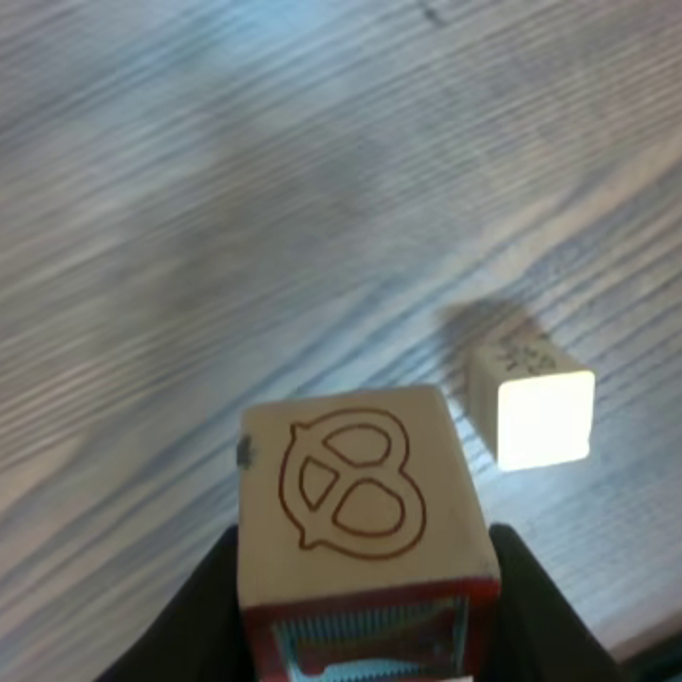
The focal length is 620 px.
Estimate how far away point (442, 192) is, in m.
0.188
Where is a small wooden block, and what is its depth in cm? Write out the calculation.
Pixel: (368, 580)
Endpoints: (240, 536), (486, 531)
Size in pixels = sqrt((486 - 240)**2 + (536 - 531)**2) = 246 px
Actual size ~ 3.0 cm
Distance = focal length * actual size / size in pixels = 620 * 3.0 / 246 = 7.6 cm
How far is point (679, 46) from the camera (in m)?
0.183
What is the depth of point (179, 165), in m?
0.175
